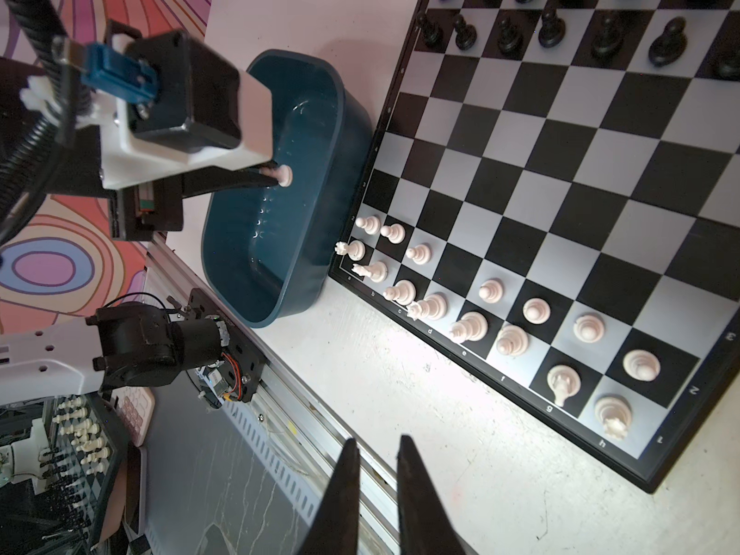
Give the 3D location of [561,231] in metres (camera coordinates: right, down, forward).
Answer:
(0.126, -0.029, 0.203)

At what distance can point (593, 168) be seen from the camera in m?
0.194

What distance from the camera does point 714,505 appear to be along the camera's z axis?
17.4 centimetres

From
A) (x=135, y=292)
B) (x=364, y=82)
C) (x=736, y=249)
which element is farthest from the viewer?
(x=135, y=292)

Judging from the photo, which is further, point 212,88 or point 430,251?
point 430,251

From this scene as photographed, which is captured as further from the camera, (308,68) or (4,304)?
(4,304)

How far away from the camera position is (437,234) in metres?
0.254

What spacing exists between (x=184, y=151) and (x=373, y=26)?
27.6 centimetres

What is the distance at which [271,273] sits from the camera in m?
0.400

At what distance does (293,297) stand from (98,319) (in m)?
0.217

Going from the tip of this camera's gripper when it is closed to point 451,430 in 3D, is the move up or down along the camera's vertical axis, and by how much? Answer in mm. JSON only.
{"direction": "down", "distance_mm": 71}

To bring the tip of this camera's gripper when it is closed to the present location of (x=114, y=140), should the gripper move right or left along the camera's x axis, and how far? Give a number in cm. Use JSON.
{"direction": "left", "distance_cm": 10.9}

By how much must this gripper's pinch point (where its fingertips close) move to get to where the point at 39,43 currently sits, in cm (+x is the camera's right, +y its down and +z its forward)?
(-9.8, -11.5, -0.2)

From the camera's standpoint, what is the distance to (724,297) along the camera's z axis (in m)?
0.161

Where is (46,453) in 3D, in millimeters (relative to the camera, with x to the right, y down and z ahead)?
(-975, 497, 949)

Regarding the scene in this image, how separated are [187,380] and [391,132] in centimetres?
49.7

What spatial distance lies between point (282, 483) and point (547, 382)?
1.095 feet

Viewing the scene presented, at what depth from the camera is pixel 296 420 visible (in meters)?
0.380

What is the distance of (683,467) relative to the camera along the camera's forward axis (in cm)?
18.1

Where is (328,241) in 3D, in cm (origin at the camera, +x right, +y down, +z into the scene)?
(-4.2, -3.3, 30.9)

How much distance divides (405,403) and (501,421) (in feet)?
0.280

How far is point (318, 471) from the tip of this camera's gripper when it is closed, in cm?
30.4

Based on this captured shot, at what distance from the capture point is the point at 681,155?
0.171 meters

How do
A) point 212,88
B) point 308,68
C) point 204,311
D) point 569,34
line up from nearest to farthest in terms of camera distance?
point 212,88
point 569,34
point 308,68
point 204,311

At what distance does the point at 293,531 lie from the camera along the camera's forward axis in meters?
0.371

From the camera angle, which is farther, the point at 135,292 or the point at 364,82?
the point at 135,292

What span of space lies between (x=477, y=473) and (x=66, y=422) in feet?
2.801
